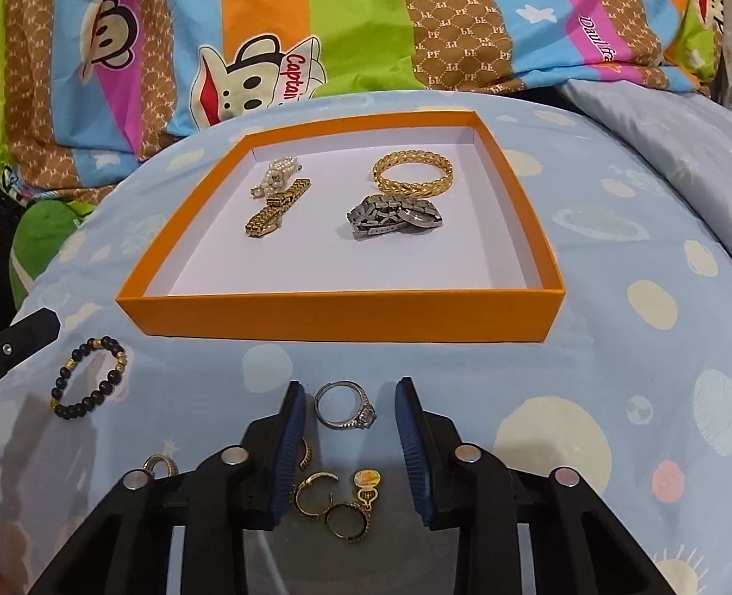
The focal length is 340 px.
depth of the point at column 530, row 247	14 cm.
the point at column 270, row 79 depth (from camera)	41 cm.
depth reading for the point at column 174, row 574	8 cm.
